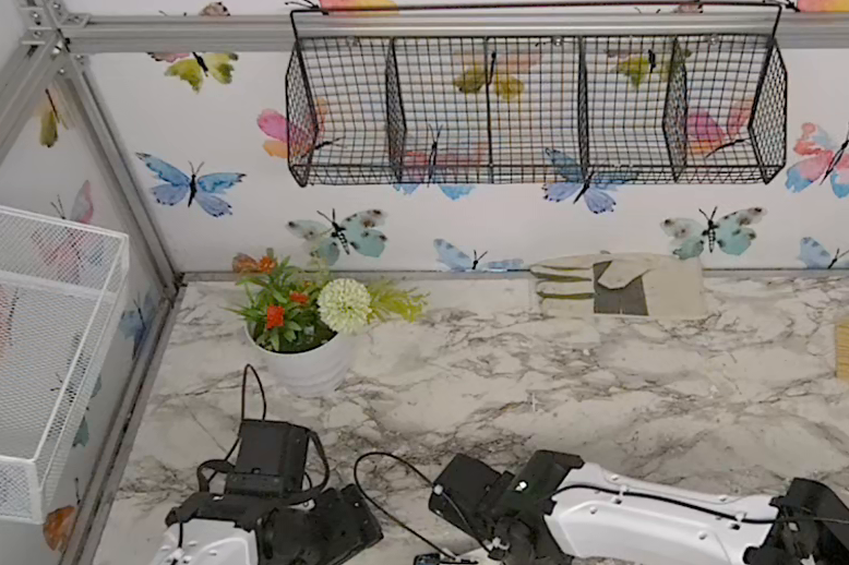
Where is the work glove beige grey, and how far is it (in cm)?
(655, 285), 122.5 cm
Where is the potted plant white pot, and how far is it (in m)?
(323, 365), 1.047 m
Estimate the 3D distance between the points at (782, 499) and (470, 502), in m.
0.28
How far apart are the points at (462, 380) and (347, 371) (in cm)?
15.5
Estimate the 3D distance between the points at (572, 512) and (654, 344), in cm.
56.3
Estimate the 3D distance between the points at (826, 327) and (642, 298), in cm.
26.5
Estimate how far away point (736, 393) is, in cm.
110.3
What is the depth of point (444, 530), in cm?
97.1
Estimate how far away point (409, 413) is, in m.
1.09
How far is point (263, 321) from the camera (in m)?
0.98
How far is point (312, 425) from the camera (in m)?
1.07
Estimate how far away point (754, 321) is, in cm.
118.7
